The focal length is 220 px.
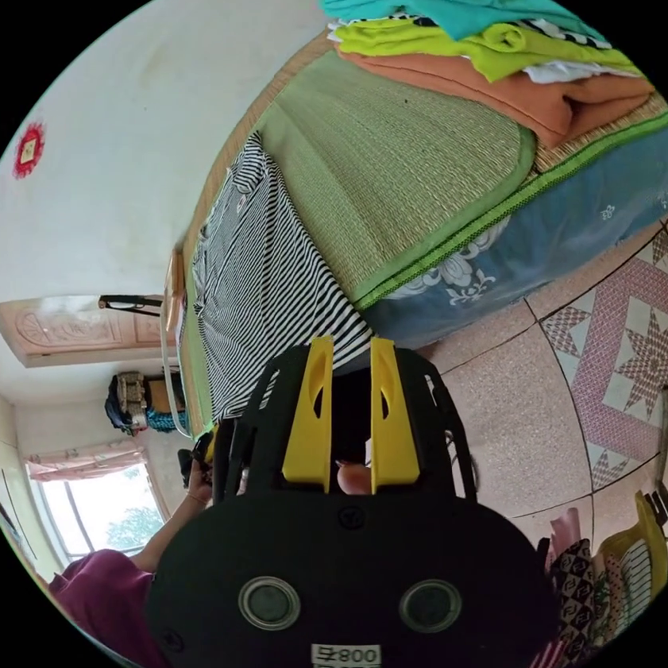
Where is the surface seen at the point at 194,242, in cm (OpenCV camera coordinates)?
(-76.4, -50.1, 103.8)

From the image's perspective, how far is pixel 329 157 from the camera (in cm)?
32.4

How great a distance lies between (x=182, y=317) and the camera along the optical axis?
3.816ft

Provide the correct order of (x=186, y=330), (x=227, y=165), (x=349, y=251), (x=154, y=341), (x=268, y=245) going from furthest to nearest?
1. (x=154, y=341)
2. (x=186, y=330)
3. (x=227, y=165)
4. (x=268, y=245)
5. (x=349, y=251)

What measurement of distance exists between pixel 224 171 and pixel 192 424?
137.1cm

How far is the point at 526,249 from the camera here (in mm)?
185

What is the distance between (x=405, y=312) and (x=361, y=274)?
0.076 m

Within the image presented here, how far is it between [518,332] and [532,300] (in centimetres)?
12.7

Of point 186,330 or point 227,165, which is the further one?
point 186,330

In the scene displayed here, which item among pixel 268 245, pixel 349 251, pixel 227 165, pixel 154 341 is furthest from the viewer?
pixel 154 341

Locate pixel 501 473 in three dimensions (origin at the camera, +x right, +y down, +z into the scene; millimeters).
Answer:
(666, 557, 621)

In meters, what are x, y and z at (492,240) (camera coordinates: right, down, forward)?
(0.165, -0.102, 0.186)

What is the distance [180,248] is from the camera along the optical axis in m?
1.300

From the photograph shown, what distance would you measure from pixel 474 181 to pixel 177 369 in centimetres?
347.6

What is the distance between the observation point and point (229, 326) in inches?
23.00

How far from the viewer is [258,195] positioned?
478mm

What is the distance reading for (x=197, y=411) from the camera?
3.383 ft

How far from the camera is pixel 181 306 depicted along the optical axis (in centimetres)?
115.1

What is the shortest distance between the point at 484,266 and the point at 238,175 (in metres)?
0.760

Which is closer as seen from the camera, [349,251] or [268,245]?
[349,251]

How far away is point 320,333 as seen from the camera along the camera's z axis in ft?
1.021

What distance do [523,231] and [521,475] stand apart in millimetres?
932

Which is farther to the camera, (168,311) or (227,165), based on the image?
(168,311)
